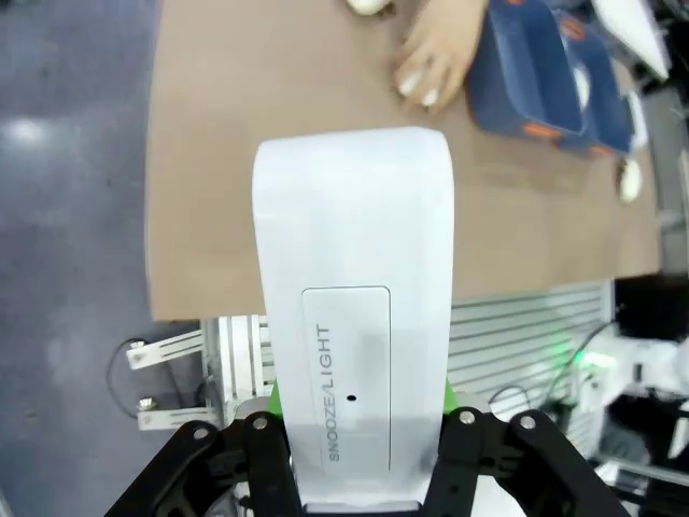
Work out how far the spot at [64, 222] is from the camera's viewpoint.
The spot at [64, 222] sits 105.6 centimeters from the camera.

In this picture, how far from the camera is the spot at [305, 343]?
The z-distance from the camera to the spot at [305, 343] is 9.3 centimeters.

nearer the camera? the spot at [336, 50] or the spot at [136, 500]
Of the two, the spot at [336, 50] and the spot at [136, 500], the one nearest the camera is the spot at [136, 500].

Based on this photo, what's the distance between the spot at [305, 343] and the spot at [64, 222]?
The real-world distance between the spot at [305, 343] and the spot at [64, 222] is approximately 133.6 centimeters.

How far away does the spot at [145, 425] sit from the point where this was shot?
The image puts the spot at [145, 425] at a depth of 104.2 centimeters.

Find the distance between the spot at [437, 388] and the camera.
The spot at [437, 388] lies at roughly 9.6 centimeters from the camera.

